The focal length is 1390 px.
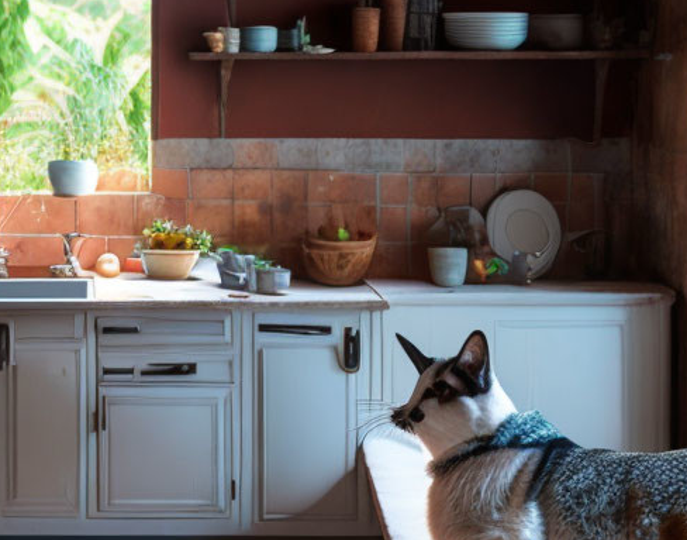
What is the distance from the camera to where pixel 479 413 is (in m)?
2.99

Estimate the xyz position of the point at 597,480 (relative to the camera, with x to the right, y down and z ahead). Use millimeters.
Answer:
(510, 421, 2797)

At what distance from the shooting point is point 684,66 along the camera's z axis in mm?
4772

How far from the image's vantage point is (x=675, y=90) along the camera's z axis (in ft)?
16.0

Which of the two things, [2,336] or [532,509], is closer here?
[532,509]

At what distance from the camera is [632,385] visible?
190 inches

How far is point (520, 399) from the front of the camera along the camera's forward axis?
478cm

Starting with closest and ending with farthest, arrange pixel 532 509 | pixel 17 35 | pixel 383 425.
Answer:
pixel 532 509 → pixel 383 425 → pixel 17 35

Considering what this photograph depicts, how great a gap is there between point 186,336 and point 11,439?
2.25 ft

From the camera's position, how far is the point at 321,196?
17.7 feet

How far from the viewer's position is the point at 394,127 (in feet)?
17.8

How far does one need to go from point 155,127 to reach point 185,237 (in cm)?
53

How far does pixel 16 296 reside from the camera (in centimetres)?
510

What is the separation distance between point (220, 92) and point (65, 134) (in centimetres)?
69

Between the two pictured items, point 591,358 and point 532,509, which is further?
point 591,358

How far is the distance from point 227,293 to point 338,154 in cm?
88

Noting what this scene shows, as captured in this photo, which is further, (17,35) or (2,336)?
(17,35)

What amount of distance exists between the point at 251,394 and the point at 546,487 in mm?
2035

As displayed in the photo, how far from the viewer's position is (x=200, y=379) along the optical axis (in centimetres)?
472

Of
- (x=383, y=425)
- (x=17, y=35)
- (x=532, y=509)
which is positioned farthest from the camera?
(x=17, y=35)

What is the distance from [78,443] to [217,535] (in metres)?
0.57

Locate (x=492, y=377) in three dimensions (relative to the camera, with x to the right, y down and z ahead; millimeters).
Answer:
(326, 235, 3048)

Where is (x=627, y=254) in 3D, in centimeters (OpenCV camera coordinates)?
(110, -6, 540)
